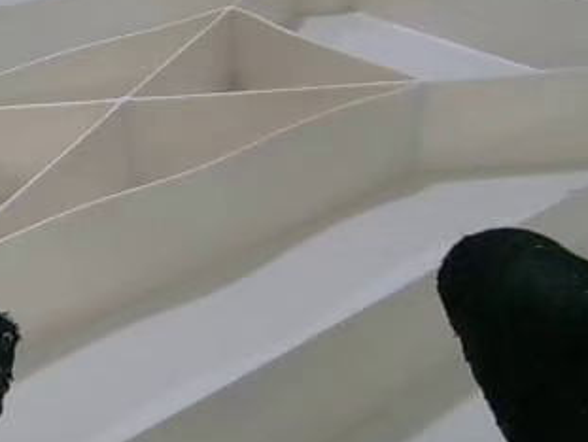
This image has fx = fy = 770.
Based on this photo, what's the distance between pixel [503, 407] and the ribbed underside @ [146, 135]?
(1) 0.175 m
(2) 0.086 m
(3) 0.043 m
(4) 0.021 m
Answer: 1
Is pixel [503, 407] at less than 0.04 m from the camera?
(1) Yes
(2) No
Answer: 2
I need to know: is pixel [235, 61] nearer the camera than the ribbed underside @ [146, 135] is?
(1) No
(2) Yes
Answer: 1
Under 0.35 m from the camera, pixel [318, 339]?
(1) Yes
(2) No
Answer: 1
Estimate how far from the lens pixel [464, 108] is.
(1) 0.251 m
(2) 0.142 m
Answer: 1
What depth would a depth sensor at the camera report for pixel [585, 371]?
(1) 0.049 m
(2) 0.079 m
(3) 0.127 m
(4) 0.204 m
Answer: 2
